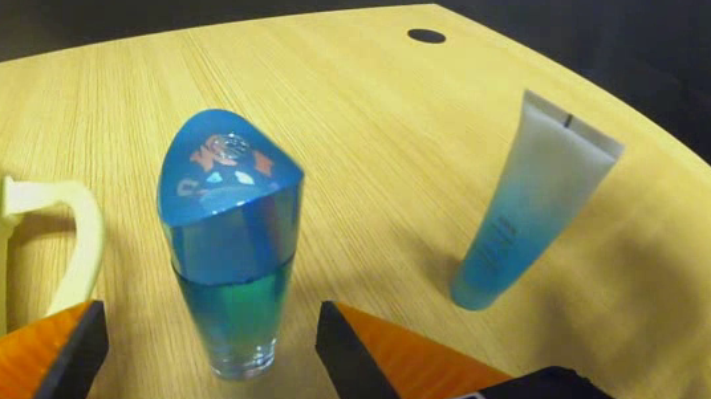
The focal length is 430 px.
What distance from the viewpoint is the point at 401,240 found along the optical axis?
10.96 inches

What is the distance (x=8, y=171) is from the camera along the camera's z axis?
0.265 metres

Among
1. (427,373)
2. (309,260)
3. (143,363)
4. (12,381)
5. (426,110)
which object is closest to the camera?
(12,381)

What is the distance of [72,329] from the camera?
0.107m

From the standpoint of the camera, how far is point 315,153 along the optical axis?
0.335 m

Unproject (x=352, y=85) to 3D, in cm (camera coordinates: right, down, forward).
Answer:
(0.0, -13.1, 42.4)

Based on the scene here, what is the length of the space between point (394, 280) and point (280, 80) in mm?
275

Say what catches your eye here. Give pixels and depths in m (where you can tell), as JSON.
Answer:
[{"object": "upright blue-capped clear bottle", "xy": [227, 241]}, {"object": "pale wooden table", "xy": [317, 82], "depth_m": 0.420}, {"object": "blue-white squeeze tube", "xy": [528, 203], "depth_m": 0.174}]

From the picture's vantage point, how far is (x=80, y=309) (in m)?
0.120

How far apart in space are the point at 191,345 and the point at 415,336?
0.128 metres

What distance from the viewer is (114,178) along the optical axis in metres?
0.283

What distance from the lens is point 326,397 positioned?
19.4 cm

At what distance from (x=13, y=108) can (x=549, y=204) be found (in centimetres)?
48.0

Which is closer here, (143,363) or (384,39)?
(143,363)

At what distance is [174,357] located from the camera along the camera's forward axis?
0.194 meters

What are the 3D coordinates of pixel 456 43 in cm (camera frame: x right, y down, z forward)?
(15.3, -23.1, 54.3)

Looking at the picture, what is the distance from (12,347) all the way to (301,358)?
0.145 m

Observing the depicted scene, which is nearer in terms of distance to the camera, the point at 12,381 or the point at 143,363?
the point at 12,381
